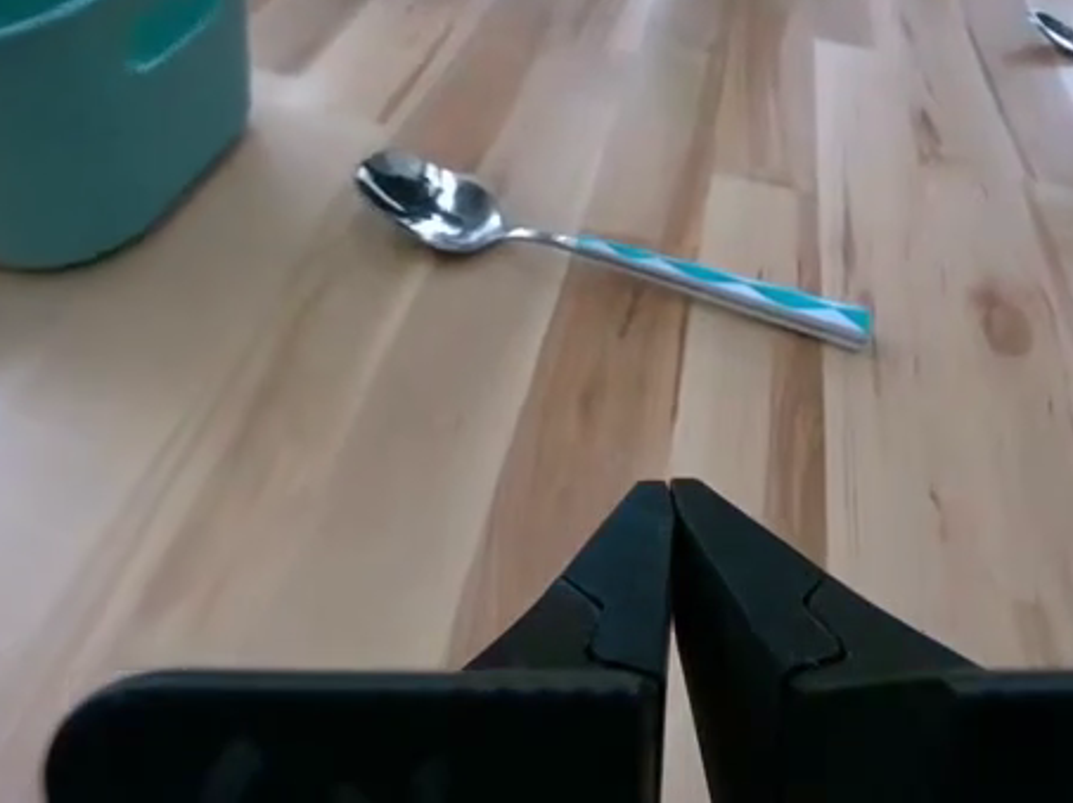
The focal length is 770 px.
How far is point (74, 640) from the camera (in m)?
0.17
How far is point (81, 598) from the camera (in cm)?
17.1
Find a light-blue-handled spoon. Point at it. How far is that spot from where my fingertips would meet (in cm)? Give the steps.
Where the fingertips would meet: at (675, 518), depth ≈ 11.0 cm
Light-blue-handled spoon: at (434, 200), depth ≈ 25.7 cm
Ahead = object depth − fingertip depth = 25.7 − 11.0 = 14.7 cm
Right of the fingertips ≈ -6.7 cm
Down from the fingertips ≈ -8.1 cm
Distance = √(ahead² + right² + down²) = √(14.7² + (-6.7)² + (-8.1)²) = 18.1 cm
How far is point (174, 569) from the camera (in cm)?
17.8
